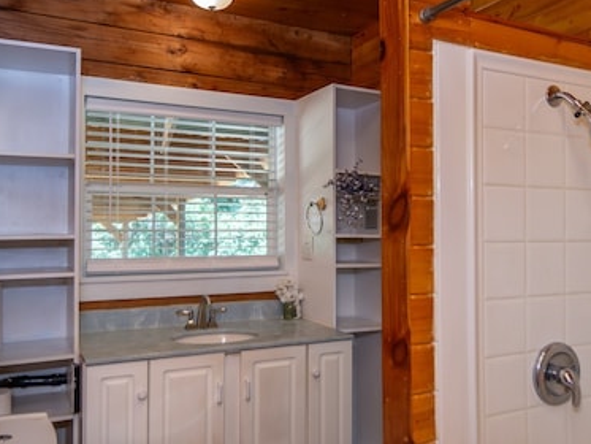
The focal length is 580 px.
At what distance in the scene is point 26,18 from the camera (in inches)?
110

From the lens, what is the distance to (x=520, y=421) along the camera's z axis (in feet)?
5.06

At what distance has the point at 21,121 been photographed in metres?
2.70

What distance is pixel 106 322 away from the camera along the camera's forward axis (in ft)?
9.37

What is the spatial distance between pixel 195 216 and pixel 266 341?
2.82ft

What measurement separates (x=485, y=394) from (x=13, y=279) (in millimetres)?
1916

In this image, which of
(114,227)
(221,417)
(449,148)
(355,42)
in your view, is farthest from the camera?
(355,42)

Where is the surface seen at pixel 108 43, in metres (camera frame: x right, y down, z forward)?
(-0.93, -0.89, 2.95)

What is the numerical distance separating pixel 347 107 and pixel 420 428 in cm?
215

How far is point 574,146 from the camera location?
5.44 ft

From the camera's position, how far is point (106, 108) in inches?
114

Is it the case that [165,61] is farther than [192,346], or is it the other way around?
[165,61]

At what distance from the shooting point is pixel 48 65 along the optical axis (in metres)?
2.63

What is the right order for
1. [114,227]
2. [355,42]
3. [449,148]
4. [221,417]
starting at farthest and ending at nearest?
[355,42], [114,227], [221,417], [449,148]

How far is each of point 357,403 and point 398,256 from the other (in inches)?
80.3

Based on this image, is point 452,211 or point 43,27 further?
point 43,27

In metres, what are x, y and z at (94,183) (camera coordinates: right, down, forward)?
(-0.97, -0.19, 2.90)

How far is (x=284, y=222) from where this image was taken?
128 inches

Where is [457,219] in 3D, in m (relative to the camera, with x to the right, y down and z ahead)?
(0.42, -0.01, 1.45)

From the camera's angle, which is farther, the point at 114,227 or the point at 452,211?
the point at 114,227

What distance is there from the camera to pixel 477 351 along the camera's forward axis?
148 cm

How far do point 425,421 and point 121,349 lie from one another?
1.47m

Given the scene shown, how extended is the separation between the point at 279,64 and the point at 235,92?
1.12 ft
